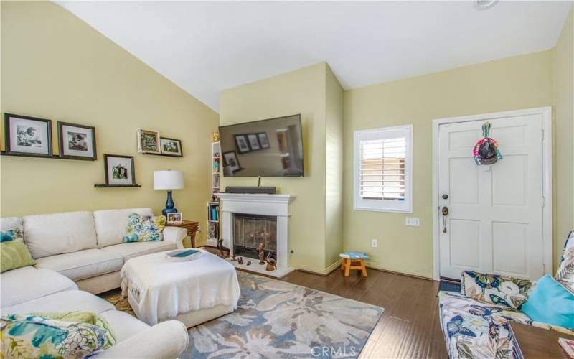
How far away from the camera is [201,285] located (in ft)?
7.26

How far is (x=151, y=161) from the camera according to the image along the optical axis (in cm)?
418

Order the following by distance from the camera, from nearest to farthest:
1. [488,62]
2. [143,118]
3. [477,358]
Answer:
[477,358] → [488,62] → [143,118]

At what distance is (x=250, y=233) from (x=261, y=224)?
0.29m

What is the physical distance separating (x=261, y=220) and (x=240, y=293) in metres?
1.38

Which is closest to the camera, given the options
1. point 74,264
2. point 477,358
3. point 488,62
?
point 477,358

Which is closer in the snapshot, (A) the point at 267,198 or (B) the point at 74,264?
(B) the point at 74,264

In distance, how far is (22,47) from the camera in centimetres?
294

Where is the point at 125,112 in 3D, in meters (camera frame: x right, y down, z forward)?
(-2.48, -1.03, 3.87)

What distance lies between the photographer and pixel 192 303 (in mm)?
2141

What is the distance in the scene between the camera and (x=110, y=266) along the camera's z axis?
273 cm

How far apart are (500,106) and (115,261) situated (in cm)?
471

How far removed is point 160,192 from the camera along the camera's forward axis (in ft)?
14.1

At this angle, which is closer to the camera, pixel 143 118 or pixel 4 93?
pixel 4 93

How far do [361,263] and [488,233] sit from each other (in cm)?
151

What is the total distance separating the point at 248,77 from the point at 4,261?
3.51 meters

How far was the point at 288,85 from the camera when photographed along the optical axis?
3.73 meters

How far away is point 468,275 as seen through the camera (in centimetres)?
200

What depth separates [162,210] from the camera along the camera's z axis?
424cm

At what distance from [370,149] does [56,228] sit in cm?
405

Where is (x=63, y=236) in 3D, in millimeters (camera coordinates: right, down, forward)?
(-2520, 643, 2832)

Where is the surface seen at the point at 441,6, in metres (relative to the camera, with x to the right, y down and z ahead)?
(1.48, -1.66, 2.40)

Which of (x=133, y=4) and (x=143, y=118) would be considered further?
(x=143, y=118)
